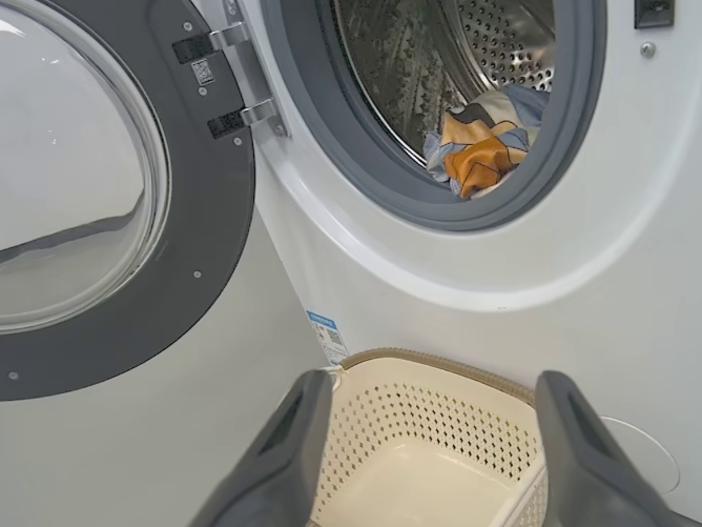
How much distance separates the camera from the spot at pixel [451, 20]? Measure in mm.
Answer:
645
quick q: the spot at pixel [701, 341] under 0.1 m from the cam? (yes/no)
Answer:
no
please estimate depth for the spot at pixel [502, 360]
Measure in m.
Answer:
0.473
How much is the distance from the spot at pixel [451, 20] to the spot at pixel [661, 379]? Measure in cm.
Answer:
49.8
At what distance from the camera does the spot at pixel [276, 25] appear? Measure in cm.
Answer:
48.8
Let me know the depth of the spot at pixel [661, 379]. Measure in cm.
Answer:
34.8
